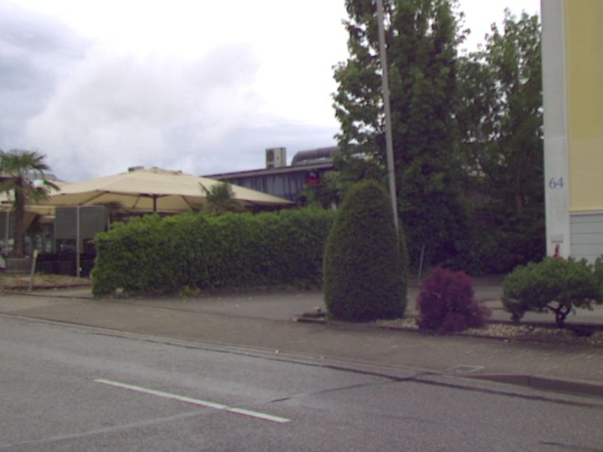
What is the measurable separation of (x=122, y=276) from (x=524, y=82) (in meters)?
18.5

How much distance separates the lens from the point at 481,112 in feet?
102

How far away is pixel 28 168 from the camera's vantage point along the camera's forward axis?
24642 mm

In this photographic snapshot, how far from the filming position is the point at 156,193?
27.3 meters

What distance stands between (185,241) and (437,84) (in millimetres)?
10368

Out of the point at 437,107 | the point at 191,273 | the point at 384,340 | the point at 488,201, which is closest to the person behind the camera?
the point at 384,340

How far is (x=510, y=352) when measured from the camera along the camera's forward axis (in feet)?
36.3

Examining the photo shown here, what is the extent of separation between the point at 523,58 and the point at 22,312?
2057 centimetres

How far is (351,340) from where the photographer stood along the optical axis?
1297 cm

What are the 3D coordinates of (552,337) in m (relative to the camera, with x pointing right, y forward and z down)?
(3.64, 11.97, 1.56)

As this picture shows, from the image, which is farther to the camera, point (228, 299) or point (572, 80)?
point (572, 80)

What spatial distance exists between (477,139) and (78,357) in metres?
23.3

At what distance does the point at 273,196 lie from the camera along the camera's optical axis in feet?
104

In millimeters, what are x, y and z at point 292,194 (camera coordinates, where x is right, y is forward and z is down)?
(-297, 31045, -1166)

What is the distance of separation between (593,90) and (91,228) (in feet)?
48.8

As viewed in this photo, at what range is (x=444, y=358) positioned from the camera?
1090 cm

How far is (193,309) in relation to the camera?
1833cm

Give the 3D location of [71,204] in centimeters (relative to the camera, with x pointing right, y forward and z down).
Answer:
(-827, 3044, -78)

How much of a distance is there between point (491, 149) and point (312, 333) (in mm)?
23065

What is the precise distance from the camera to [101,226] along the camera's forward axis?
80.5 ft

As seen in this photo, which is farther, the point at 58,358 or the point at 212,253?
the point at 212,253

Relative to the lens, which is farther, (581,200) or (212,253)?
(581,200)

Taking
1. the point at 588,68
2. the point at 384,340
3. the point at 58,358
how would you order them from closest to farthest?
the point at 58,358, the point at 384,340, the point at 588,68
